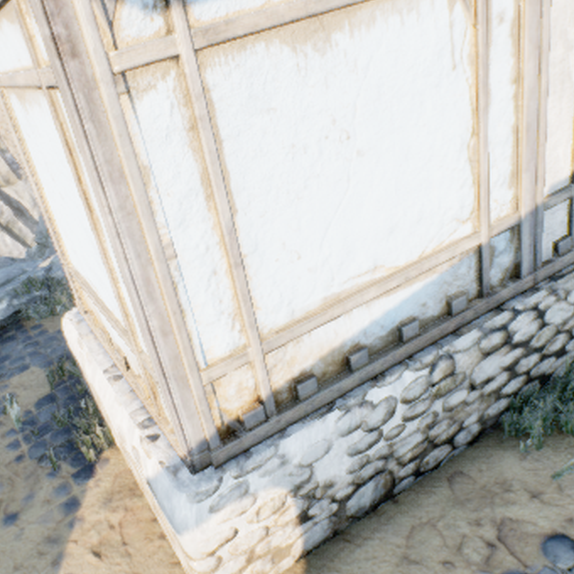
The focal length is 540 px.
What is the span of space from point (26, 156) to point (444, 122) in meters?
3.38

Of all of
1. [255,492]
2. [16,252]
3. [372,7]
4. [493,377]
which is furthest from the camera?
[16,252]

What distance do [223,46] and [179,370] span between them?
1771 mm

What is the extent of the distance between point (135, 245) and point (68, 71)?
0.89 m

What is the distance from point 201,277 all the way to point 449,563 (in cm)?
256

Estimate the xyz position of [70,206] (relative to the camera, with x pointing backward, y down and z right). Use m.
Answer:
(-3.70, -0.58, -1.58)

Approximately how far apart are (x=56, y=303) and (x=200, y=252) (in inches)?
239

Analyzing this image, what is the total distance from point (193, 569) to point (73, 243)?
2624mm

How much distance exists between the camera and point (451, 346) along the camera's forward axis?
4.25 meters

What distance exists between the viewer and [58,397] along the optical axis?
6029 mm

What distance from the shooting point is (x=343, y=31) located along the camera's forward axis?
3.02 m

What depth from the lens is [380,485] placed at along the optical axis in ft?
13.8

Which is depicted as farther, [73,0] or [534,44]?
[534,44]

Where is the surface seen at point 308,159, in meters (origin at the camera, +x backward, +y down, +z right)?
(-3.15, -0.74, 0.10)

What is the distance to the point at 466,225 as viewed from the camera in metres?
4.13

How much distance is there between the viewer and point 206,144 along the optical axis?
8.91ft

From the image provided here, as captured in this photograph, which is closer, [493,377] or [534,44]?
[534,44]

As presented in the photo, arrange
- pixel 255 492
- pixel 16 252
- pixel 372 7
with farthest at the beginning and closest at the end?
pixel 16 252 → pixel 255 492 → pixel 372 7

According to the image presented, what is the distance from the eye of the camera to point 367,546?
4.00m

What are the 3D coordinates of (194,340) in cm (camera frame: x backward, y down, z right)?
(-309, 31, -55)

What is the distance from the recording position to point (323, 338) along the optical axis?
12.1ft

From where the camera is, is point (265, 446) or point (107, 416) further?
point (107, 416)

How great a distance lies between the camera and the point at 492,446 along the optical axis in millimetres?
4664
